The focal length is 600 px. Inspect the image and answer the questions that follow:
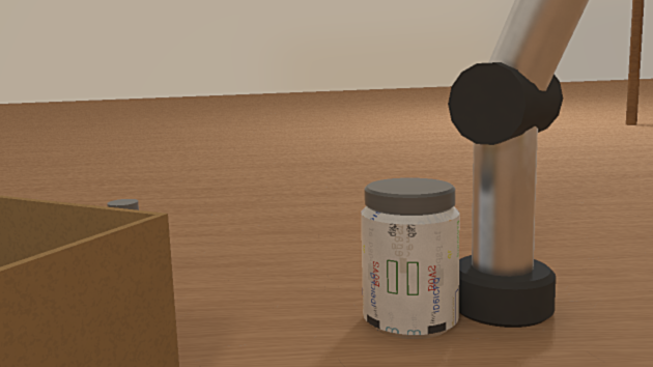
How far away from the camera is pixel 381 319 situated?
1.434ft

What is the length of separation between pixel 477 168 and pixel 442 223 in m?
0.066

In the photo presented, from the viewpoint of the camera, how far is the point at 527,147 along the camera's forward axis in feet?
1.452

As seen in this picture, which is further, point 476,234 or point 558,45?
point 476,234

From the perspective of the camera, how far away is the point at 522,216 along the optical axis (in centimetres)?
45.2

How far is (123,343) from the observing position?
11.61 inches

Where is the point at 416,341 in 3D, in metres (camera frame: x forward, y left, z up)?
(0.433, -0.063, -0.112)

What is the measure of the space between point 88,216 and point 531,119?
0.301 metres

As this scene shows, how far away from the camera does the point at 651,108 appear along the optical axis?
88.18 inches

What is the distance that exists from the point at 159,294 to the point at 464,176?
798 millimetres

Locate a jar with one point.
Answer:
(410, 257)

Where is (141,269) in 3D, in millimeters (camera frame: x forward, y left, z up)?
(303, 95, -44)

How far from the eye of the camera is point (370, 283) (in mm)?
441

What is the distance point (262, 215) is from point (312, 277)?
0.257 metres

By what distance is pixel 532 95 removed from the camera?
422 millimetres

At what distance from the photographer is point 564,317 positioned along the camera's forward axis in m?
0.470
